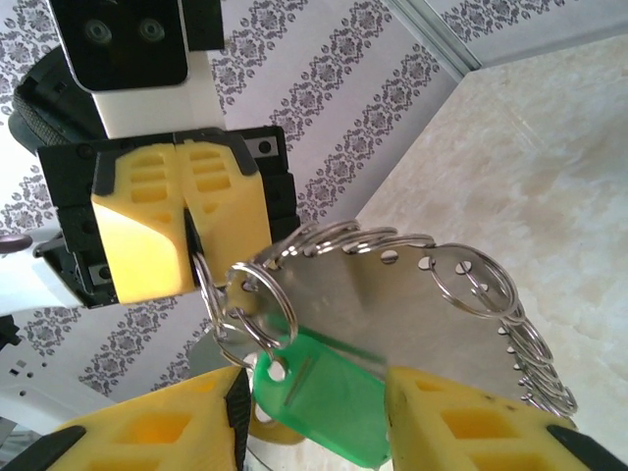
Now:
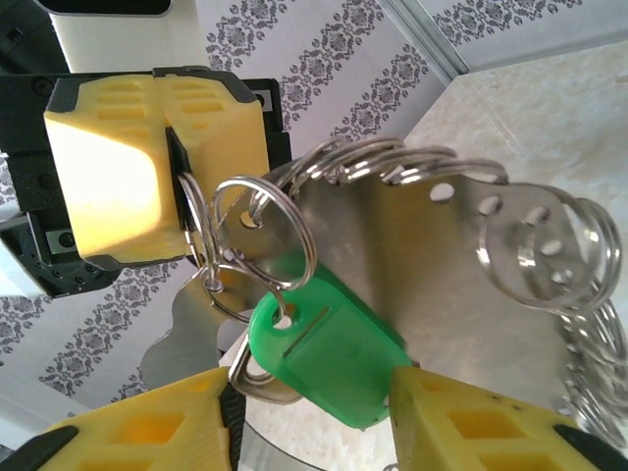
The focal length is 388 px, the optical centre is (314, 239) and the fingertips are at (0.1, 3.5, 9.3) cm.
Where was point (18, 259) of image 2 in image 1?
[58, 275]
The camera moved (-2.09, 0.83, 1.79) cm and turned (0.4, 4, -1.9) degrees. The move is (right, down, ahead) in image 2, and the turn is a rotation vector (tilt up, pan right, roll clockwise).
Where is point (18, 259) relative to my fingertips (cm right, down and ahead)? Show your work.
Same point in image 1: (58, 275)
Lens distortion: small
Without the rotation = (58, 275) rotated by (-0.4, -4, 1.9) degrees = (16, 270)
Parallax in y = 270 − 259 = 11 px
Pixels from centre = 270 − 239 = 31 px
Depth = (focal length × move down − pixels from centre × move ahead) ÷ parallax = (388 × 0.83 − 31 × 1.79) ÷ 11 = (322.04 − 55.49) ÷ 11 = 266.55 ÷ 11 = 24.2 cm
Right of the camera ≈ -18.8 cm
Down from the camera ≈ 1.3 cm
From the fingertips = (right, down, depth) − fingertips = (-18.8, 1.3, 24.2) − (0.1, 3.5, 9.3) = (-18.9, -2.2, 14.9) cm
Between the fingers? no
